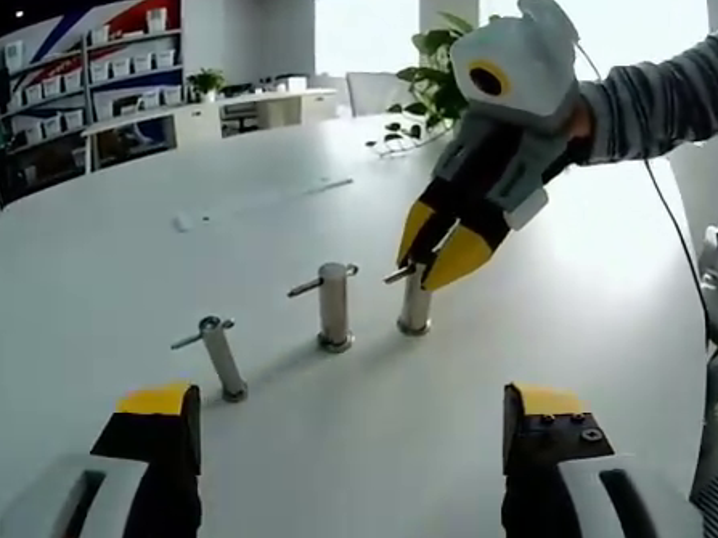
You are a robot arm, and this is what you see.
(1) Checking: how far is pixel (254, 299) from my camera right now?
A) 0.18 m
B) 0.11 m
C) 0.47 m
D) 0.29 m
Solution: D
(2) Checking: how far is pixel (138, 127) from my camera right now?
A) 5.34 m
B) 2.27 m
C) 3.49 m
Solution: C
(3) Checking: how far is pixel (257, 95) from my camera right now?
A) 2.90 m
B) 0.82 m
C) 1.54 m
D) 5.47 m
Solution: A
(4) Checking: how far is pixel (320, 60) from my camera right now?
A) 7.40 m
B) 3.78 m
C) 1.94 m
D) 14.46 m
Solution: B
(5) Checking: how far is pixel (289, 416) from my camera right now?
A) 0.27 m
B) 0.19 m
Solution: B
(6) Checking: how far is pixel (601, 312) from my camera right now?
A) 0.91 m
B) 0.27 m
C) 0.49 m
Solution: B
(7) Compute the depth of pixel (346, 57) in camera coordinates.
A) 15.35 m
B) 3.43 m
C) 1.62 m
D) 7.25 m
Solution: B
